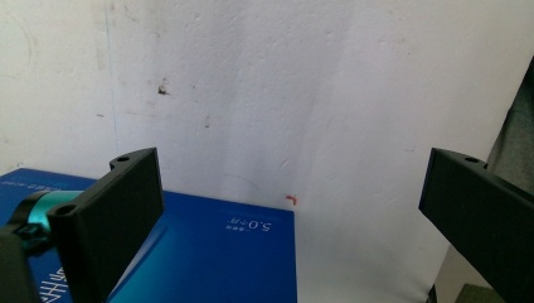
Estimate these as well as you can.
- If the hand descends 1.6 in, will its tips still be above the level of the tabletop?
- yes
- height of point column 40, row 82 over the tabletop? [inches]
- 0.0 in
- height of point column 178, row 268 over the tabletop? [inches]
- 3.2 in
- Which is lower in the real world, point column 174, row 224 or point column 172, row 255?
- point column 174, row 224
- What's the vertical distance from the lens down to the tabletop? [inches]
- 8.1 in
